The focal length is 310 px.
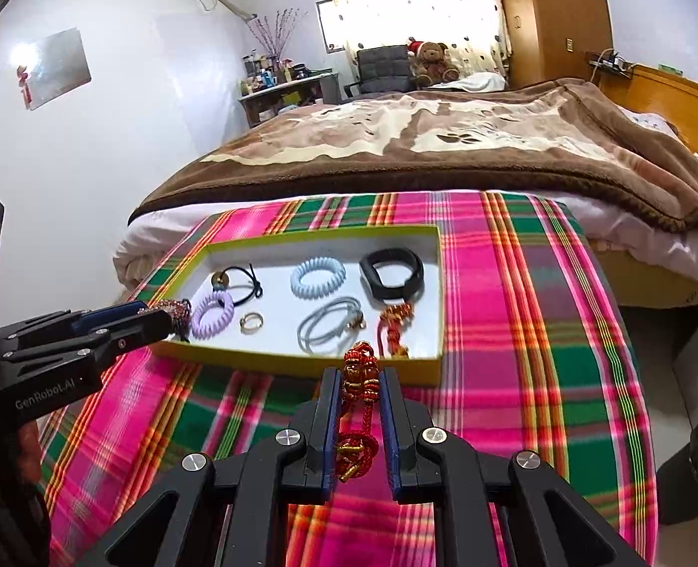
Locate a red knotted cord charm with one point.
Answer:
(359, 375)

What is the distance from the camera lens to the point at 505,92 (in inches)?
54.39

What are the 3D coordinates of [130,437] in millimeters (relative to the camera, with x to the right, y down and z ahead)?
(-195, 132, 194)

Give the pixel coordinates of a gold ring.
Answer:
(251, 321)

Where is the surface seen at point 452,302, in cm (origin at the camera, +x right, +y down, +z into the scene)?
(8.6, 1.5, 24.4)

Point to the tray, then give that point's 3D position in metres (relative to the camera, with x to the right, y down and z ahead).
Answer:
(310, 360), at (-0.025, 0.050, 0.194)

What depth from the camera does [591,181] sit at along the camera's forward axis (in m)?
0.393

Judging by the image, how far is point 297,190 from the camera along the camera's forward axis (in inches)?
23.00

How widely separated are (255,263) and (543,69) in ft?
6.365

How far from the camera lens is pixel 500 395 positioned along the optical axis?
0.173 m

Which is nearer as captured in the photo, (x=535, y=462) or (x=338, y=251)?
(x=535, y=462)

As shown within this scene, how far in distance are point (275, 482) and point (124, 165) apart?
5.861 ft

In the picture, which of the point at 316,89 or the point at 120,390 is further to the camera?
the point at 316,89

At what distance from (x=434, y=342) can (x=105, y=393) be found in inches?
13.12

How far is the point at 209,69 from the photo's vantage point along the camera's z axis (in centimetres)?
169.4

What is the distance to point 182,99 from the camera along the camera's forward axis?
153.3 centimetres

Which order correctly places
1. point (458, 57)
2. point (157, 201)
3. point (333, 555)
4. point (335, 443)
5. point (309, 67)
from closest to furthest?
point (335, 443)
point (333, 555)
point (157, 201)
point (458, 57)
point (309, 67)

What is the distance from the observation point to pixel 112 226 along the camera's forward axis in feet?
3.922

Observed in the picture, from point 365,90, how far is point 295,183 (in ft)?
6.712

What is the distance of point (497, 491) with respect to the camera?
5.9 centimetres
